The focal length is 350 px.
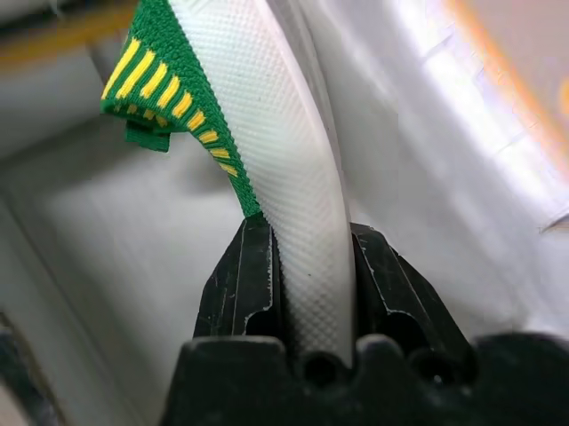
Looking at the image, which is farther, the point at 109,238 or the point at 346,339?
the point at 109,238

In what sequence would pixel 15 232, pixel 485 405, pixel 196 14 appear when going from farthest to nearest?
pixel 15 232
pixel 196 14
pixel 485 405

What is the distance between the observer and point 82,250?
158mm

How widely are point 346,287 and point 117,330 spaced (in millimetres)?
126

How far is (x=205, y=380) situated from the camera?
0.05 m

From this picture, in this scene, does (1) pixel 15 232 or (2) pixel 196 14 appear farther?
(1) pixel 15 232

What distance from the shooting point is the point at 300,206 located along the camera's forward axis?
0.07 m

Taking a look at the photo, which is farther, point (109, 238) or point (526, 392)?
point (109, 238)

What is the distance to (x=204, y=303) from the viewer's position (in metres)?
0.07

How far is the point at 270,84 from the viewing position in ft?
0.23

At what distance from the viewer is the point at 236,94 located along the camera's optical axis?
71mm

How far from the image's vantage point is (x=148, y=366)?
15.3 cm

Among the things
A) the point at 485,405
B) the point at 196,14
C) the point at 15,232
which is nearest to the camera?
the point at 485,405

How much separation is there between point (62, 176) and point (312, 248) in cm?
14.4

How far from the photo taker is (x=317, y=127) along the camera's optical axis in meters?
0.07

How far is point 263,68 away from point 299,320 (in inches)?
1.95

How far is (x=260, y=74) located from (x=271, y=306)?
44 mm

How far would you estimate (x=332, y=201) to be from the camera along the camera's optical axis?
0.07 metres

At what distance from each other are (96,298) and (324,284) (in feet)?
0.42

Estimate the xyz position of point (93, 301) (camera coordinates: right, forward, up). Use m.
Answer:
(-0.083, 0.154, -0.039)

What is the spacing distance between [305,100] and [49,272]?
0.473 ft

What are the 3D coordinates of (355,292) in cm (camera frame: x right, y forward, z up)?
(1.5, 6.9, -1.6)

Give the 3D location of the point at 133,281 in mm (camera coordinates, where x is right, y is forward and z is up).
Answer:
(-67, 160, -32)
